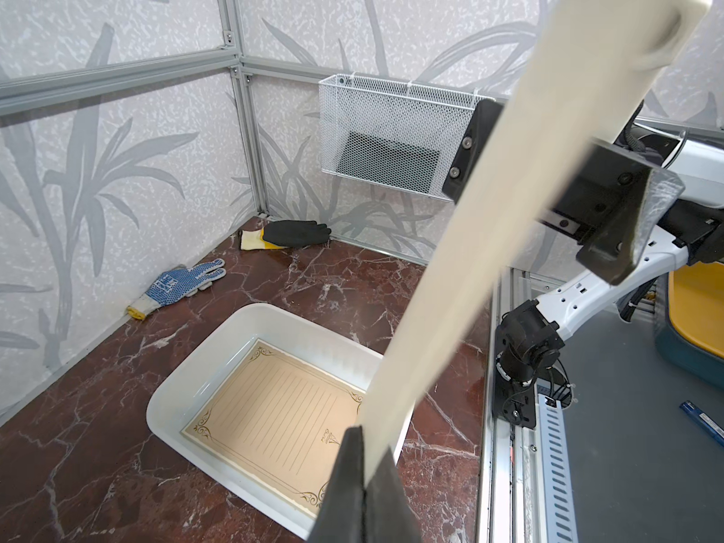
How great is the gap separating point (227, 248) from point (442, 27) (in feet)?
2.23

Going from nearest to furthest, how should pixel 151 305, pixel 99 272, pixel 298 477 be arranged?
pixel 298 477 < pixel 99 272 < pixel 151 305

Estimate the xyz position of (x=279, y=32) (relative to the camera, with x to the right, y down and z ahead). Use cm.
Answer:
(-18.9, -51.5, 70.0)

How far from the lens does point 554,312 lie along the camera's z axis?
476 mm

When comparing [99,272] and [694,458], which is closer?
[694,458]

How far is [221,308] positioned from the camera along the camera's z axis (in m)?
0.66

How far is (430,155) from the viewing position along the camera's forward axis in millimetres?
686

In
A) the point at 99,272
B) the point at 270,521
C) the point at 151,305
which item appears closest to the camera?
the point at 270,521

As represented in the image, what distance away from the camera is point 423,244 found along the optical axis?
0.88 meters

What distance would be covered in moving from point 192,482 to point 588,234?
0.55m

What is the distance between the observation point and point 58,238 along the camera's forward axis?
20.43 inches

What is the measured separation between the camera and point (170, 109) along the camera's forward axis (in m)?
0.65

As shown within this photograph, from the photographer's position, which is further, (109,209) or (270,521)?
(109,209)

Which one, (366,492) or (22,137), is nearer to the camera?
(366,492)

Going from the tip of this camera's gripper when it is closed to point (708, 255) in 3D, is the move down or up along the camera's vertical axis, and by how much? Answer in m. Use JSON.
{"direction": "up", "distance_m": 0.070}

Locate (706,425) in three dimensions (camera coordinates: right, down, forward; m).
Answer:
(0.596, 0.248, 0.516)

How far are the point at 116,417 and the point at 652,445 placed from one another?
34.46 inches

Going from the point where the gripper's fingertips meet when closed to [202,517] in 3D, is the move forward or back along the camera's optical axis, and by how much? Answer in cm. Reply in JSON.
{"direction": "forward", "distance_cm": 31.0}

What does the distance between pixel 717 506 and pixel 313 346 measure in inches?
25.81

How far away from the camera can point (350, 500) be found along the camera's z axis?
6.7 cm

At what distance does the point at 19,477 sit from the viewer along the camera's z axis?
16.80 inches

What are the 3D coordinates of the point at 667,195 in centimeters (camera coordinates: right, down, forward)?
(17.4, -4.1, 17.0)

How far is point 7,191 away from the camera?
448 mm

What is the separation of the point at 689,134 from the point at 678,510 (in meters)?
0.57

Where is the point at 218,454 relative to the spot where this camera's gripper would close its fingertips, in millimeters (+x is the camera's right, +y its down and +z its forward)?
(-214, 204, 360)

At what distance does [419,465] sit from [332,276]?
42.8 cm

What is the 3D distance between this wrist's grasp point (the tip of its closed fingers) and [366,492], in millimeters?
23
